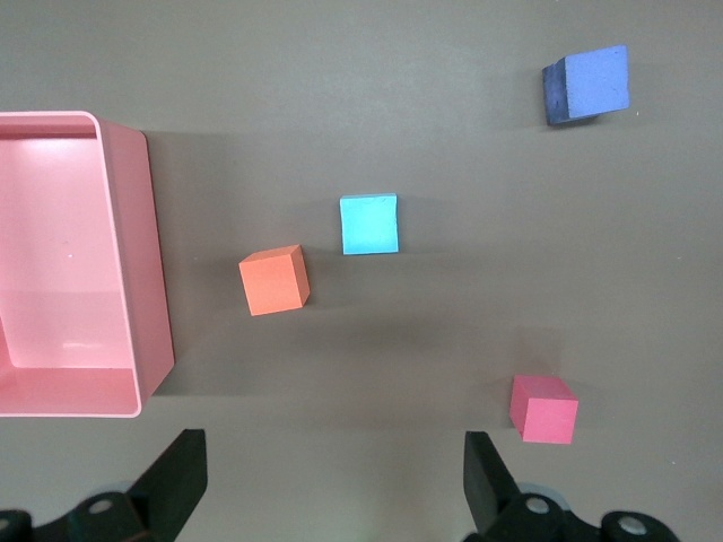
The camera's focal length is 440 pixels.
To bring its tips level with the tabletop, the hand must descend 15 inches.
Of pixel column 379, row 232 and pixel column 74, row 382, pixel column 74, row 382 is lower.
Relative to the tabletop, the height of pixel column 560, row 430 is 2 inches.
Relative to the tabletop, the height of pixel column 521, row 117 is 0 inches.
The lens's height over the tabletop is 20 inches.
